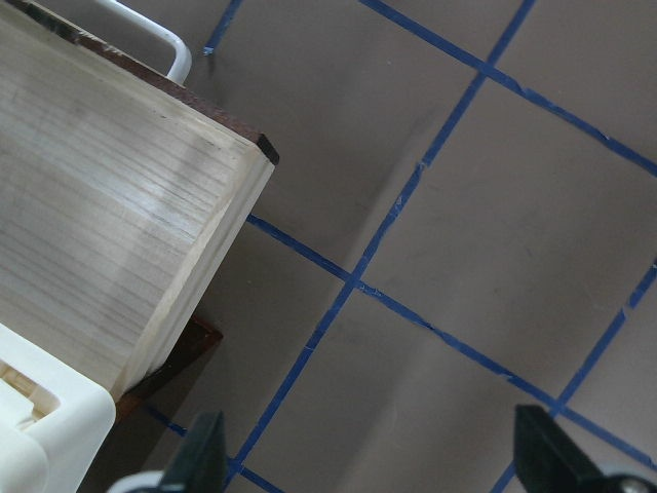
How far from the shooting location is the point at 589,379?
0.464 metres

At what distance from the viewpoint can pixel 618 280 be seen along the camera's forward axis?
453mm

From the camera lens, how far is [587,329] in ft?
1.509

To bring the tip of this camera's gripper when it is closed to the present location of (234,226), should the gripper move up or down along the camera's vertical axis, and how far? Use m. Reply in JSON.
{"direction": "up", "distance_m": 0.073}

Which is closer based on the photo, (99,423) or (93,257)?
(99,423)

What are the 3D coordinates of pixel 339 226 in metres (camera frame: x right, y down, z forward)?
(0.009, -0.020, 0.477)

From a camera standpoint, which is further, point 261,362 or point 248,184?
point 261,362

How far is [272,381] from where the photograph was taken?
1.638 feet

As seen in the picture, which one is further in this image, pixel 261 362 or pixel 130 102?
pixel 261 362

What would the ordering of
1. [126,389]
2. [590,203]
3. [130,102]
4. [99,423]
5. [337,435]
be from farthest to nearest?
[337,435]
[590,203]
[130,102]
[126,389]
[99,423]

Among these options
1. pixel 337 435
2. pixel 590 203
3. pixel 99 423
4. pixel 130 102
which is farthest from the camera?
pixel 337 435

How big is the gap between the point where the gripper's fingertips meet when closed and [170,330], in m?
0.237

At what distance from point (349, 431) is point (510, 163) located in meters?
0.313

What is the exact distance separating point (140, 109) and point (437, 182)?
0.273 m

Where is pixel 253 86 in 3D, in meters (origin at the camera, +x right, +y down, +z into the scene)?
(-0.077, -0.159, 0.475)

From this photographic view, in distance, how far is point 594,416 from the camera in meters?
0.467

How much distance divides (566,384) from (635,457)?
0.330 feet

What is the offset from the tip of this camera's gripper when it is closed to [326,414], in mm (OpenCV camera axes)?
(-16, 117, 336)

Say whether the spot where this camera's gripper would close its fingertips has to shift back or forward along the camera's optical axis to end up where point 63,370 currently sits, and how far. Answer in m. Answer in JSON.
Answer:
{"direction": "forward", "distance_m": 0.130}

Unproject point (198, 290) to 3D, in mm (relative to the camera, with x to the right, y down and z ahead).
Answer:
(-102, 34, 369)

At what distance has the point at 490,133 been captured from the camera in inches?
17.88

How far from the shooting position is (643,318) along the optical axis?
453 mm

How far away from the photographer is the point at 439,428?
0.484 m

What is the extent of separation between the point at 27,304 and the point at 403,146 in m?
0.360

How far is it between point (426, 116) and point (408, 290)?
17.0cm

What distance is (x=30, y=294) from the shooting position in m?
0.392

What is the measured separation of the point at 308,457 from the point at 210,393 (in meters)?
0.123
